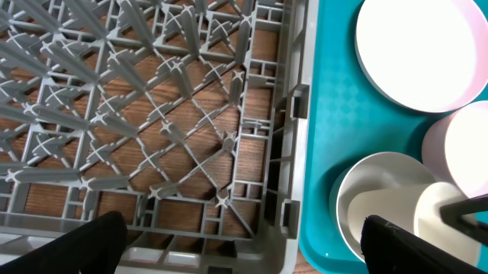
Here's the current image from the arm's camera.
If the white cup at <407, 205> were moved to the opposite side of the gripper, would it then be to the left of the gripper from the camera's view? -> yes
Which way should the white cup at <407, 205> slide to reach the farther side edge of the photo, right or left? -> left
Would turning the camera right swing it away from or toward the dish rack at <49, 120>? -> away from
